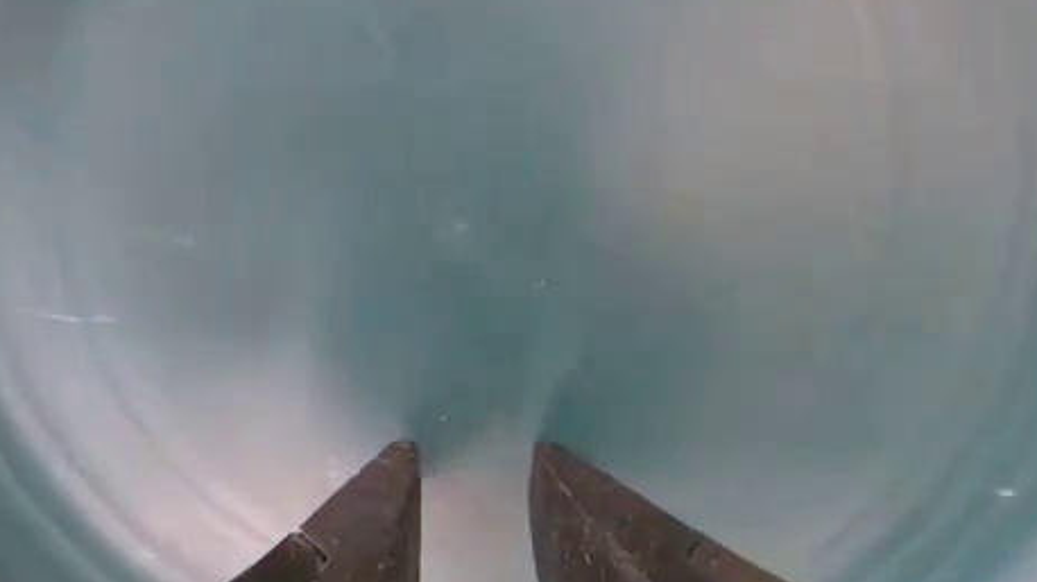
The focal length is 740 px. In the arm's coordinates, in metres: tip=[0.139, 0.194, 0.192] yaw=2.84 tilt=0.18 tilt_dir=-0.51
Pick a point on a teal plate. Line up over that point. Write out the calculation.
Teal plate: pixel (184, 209)
Going straight down, the gripper lands at: (487, 470)
Offset right in the image ≈ -0.044 m
Offset up in the image ≈ 0.039 m
Image right, in the arm's axes = (cos(yaw), sin(yaw)) = (cos(2.84), sin(2.84)) = (-0.955, 0.297)
Image up, in the arm's axes = (-sin(yaw), cos(yaw)) = (-0.297, -0.955)
Move = offset right × image right + offset up × image up = -0.044 × (-0.955, 0.297) + 0.039 × (-0.297, -0.955) = (0.030, -0.050) m
New position = tip + move = (0.139, 0.194) + (0.030, -0.050) = (0.169, 0.144) m
Distance to move = √(0.030² + (-0.050)²) = 0.058 m
Lined up to begin with (within 0.02 m)? 0.058 ≥ 0.02, so no
